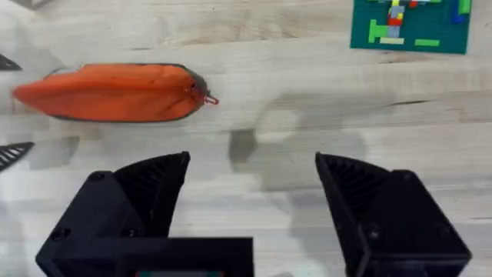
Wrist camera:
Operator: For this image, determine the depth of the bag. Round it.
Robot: 37 cm
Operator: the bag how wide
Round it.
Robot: 8 cm
